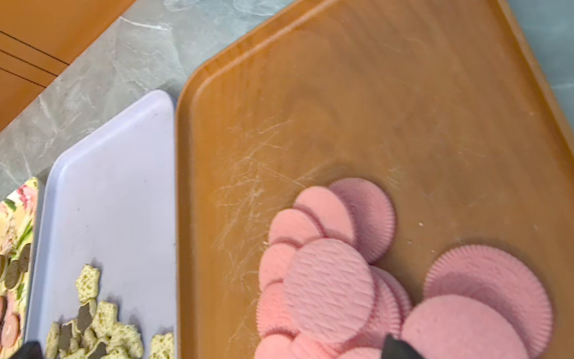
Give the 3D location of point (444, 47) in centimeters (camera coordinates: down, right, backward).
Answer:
(-6.4, 7.8, -21.6)

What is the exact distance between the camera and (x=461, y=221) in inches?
7.75

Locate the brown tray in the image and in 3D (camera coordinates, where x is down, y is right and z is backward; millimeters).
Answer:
(394, 65), at (-60, 57, -228)

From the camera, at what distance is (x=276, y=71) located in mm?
277

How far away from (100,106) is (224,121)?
0.694ft

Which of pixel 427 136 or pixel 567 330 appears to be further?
pixel 427 136

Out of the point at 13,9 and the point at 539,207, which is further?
the point at 13,9

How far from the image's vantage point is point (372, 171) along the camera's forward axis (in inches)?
8.81

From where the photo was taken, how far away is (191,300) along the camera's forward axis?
0.27 metres

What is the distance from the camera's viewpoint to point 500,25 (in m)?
0.20

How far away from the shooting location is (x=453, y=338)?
17.7 centimetres

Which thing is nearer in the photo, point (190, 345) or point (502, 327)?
point (502, 327)

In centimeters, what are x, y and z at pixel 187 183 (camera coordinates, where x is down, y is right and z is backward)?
(0.2, -7.8, -29.9)

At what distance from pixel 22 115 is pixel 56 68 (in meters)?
0.10

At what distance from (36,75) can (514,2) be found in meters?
0.60

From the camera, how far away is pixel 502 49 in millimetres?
200

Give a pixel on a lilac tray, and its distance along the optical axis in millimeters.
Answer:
(112, 170), 370 millimeters

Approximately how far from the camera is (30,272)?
39.5 centimetres

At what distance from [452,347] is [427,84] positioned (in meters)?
0.11
